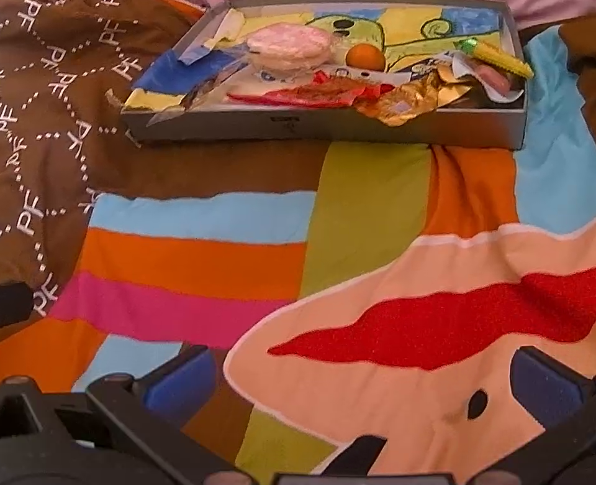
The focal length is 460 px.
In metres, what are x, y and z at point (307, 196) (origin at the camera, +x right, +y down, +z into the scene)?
(0.006, -0.032, 0.318)

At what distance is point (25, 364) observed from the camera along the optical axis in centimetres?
25.9

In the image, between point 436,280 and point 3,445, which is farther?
point 436,280

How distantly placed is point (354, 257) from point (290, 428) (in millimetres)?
120

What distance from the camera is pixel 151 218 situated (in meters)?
0.34

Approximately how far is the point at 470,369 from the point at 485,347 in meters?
0.02

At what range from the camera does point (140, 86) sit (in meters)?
0.41

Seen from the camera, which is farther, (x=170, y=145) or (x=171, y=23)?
(x=171, y=23)

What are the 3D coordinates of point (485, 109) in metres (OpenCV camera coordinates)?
(0.130, -0.095, 0.297)

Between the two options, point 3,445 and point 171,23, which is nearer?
point 3,445

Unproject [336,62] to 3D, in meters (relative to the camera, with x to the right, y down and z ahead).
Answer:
(0.030, -0.158, 0.384)

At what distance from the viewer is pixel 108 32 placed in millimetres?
422

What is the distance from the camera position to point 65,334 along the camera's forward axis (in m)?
0.28

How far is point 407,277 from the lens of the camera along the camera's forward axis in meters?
0.27

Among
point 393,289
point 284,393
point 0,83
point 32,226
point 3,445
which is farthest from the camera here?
point 0,83

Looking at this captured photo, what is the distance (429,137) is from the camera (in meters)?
0.32

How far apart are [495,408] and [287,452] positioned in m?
0.10

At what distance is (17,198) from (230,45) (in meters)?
0.29

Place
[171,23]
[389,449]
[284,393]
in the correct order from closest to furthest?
[389,449]
[284,393]
[171,23]

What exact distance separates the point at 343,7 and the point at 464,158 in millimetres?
292

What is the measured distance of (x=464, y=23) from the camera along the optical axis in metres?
0.44

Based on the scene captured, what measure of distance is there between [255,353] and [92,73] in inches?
12.59

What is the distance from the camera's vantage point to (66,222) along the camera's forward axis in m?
0.35
